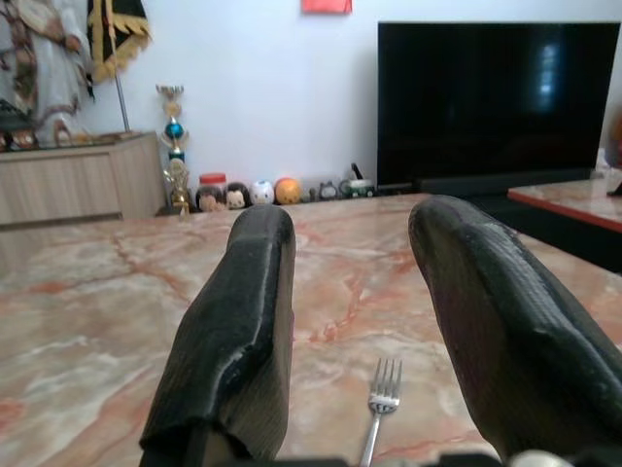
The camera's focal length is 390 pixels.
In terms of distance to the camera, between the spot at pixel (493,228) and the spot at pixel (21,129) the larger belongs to the spot at pixel (21,129).
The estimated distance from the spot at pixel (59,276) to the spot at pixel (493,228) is 25.4 inches.
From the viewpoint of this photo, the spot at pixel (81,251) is 26.7 inches away.
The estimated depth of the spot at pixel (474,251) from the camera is 2.7 inches.
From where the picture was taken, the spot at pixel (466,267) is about 2.8 inches away.
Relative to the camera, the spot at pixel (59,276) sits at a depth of 22.5 inches.
